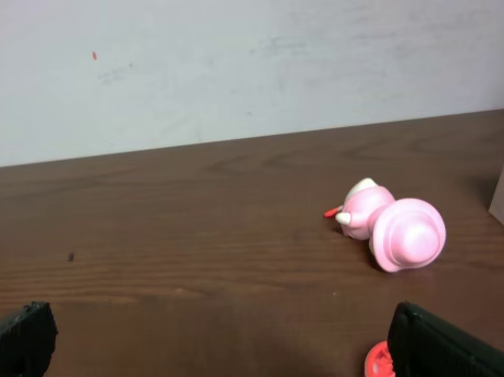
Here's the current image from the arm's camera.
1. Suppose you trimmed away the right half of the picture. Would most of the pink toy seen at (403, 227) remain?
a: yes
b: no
b
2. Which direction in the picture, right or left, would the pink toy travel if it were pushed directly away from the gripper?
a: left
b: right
b
